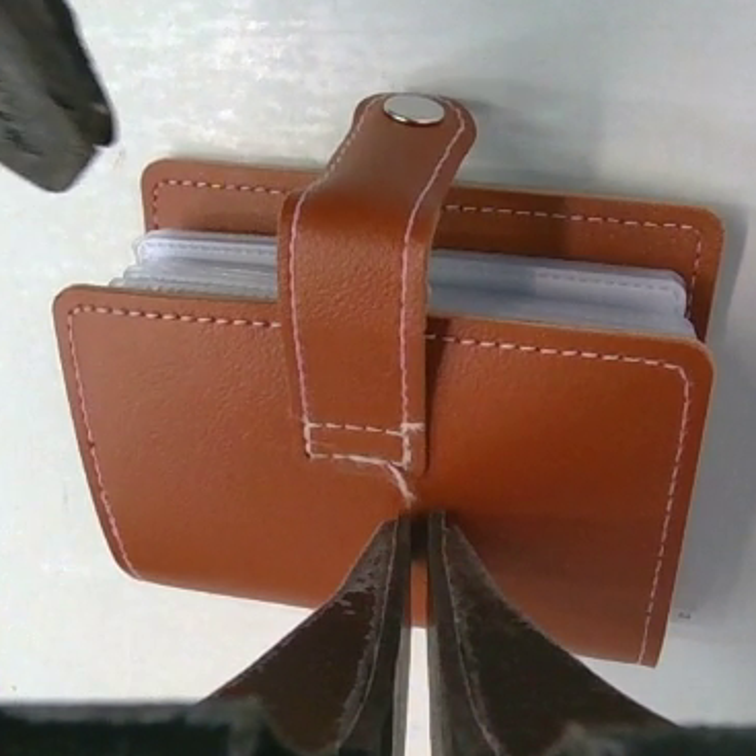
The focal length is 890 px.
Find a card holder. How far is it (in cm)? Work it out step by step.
Location: (296, 416)
Edges: (57, 301), (705, 409)
Size in pixels = sqrt((705 - 57)^2 + (409 - 301)^2) = 657 px
Real size: about 10.1 cm
Distance from the camera = focal length * real size / size in pixels = 890 * 10.1 / 657 = 13.7 cm
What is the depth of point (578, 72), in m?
0.142
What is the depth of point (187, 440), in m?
0.148
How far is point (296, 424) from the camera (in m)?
0.139
